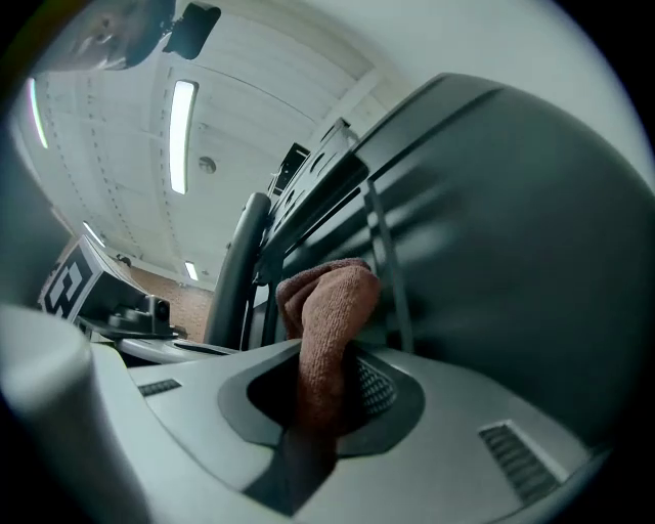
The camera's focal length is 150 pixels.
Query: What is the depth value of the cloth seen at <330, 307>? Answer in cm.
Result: Approximately 9 centimeters.
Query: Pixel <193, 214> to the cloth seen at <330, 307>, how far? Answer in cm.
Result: About 268 centimeters apart.
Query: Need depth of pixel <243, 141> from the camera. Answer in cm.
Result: Its depth is about 118 centimeters.
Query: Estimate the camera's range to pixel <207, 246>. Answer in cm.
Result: Maybe 239 centimeters.
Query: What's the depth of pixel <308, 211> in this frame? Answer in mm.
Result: That's 142 millimeters.
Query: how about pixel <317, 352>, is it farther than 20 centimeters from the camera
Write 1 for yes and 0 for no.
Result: 0
